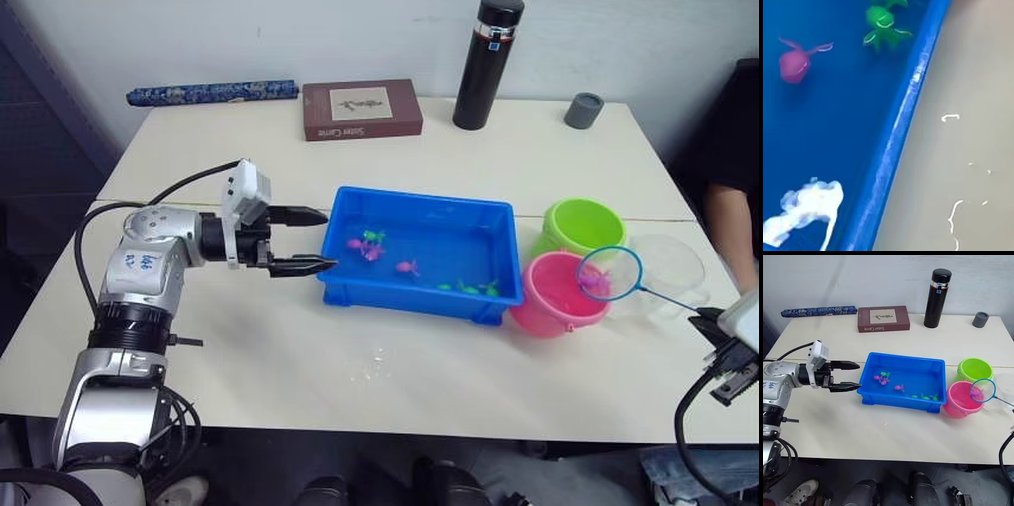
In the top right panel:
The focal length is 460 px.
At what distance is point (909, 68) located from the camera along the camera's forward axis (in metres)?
0.220

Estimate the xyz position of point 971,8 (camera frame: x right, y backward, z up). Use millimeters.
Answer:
(66, -362, 93)

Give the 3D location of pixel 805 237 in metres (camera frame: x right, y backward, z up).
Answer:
(-0.041, -0.225, -0.054)

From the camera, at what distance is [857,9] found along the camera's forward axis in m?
0.326

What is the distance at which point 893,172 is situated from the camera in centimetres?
18.8

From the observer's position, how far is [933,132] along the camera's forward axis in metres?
0.281

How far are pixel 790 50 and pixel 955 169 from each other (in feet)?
0.421

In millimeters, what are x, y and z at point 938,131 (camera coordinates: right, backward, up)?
(29, -282, -3)

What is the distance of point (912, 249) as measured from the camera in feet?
0.792

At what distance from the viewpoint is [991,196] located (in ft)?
0.881

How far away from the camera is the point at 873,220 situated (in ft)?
0.564

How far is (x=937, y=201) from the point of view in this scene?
0.848 ft

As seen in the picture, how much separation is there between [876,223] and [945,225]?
8.8cm

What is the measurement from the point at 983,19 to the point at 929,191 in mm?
162

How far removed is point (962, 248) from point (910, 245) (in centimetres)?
2.8

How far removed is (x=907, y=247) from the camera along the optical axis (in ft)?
0.793
